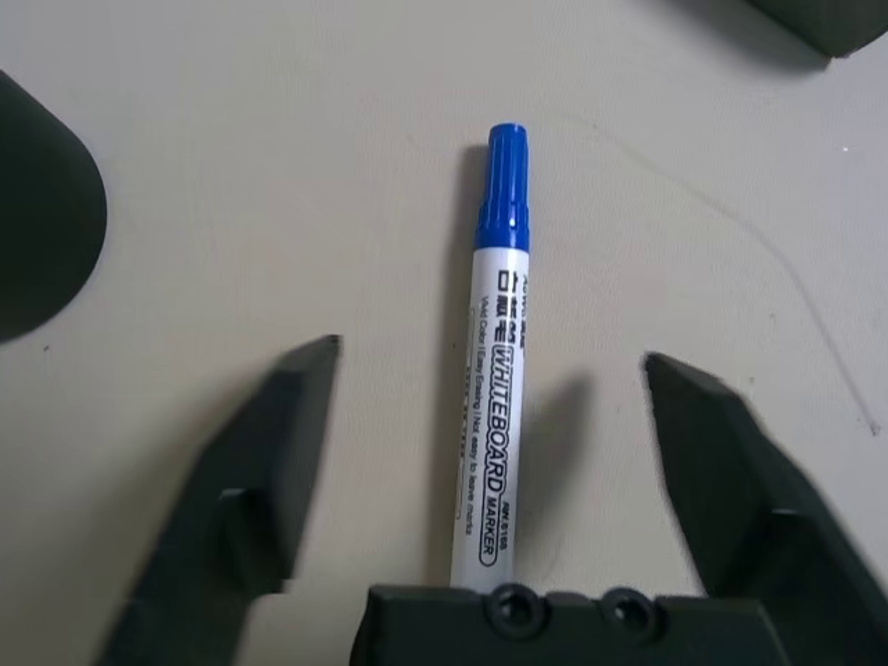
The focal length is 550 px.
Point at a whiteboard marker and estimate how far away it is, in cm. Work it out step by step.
Position in the image: (494, 354)
Endpoints: (466, 356), (523, 359)
Apparent span = √((523 − 466)² + (359 − 356)²) = 57 px
Physical span ≈ 1.4 cm
Distance = focal length × physical span ÷ apparent span = 550 × 1.4 ÷ 57 = 13.5 cm
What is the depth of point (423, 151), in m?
0.14
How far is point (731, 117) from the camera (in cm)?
15.3
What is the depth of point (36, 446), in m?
0.13
